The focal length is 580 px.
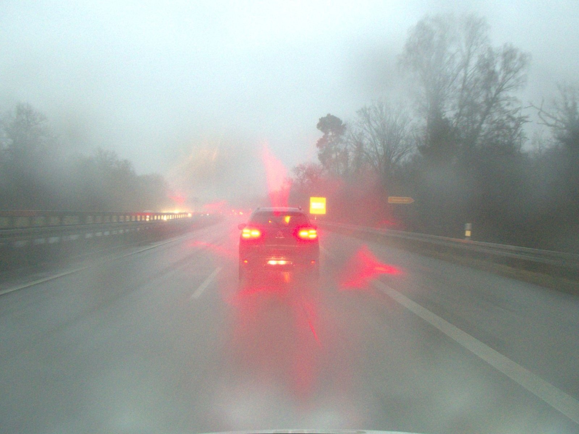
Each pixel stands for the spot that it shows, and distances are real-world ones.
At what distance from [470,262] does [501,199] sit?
952cm

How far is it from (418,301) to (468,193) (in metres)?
10.3

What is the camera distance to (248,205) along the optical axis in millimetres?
11842

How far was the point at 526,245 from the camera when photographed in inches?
911

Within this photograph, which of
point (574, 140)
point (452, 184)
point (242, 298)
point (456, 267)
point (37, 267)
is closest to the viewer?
point (242, 298)

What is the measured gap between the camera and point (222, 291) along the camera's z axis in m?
11.6

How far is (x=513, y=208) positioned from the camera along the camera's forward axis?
26863 millimetres

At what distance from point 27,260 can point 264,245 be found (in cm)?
665

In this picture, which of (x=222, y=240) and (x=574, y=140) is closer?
(x=222, y=240)

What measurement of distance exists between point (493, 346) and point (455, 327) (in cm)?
129

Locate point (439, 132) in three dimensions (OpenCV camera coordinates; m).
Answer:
(12.37, -6.65, 48.16)

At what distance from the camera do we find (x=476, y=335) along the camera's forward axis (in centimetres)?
755

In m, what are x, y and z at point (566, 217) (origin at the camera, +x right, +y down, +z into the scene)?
(9.81, 0.03, 20.69)

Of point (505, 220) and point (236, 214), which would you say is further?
point (505, 220)

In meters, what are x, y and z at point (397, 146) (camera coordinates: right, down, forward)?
(6.40, -3.97, 34.60)

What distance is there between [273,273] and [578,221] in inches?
498

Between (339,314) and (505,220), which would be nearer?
(339,314)

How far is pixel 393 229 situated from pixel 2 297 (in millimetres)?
26648

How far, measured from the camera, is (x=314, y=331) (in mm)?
11697

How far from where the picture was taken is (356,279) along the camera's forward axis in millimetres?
11764

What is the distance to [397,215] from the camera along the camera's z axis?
3462 centimetres

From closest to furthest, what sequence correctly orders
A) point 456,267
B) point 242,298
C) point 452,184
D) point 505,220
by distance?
point 242,298, point 456,267, point 505,220, point 452,184

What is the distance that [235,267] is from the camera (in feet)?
38.8
